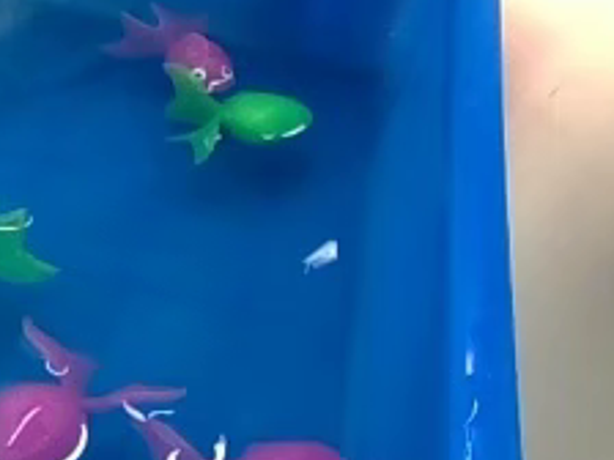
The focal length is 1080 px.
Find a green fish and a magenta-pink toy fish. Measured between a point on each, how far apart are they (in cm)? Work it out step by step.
Green fish: pixel (261, 116), depth ≈ 27.8 cm
Magenta-pink toy fish: pixel (176, 39), depth ≈ 30.0 cm
Offset across the image ≈ 3.2 cm
Depth offset = 30.0 - 27.8 = 2.2 cm
Total distance = sqrt(offset across the image^2 + depth offset^2) = sqrt(3.2^2 + 2.2^2) = 3.9 cm
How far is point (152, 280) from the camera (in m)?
0.236
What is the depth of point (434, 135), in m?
0.206
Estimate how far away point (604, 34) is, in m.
0.409
